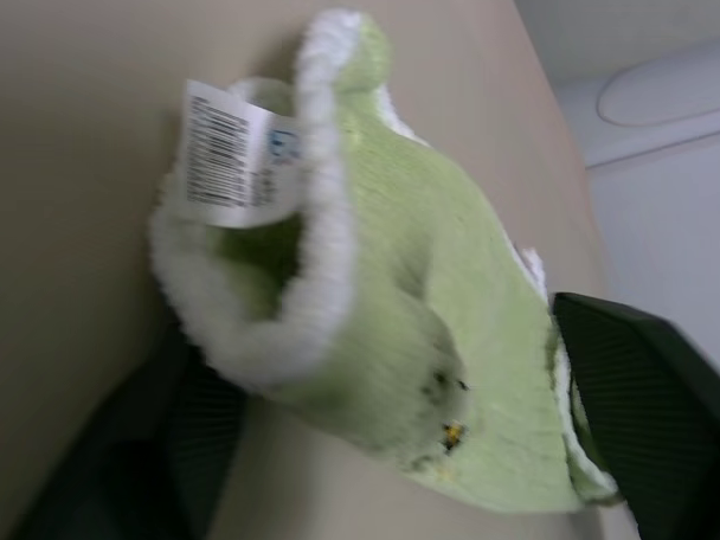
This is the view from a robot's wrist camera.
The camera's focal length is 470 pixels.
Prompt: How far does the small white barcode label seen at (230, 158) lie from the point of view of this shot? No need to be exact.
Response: ~8 centimeters

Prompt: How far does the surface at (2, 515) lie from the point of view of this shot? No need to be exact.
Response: ~6 centimeters

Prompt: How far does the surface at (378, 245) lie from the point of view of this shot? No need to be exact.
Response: ~8 centimeters

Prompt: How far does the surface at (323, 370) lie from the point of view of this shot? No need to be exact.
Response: ~6 centimeters

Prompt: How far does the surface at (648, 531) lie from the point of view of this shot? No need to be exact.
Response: ~7 centimeters

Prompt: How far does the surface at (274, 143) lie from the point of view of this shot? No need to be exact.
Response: ~8 centimeters

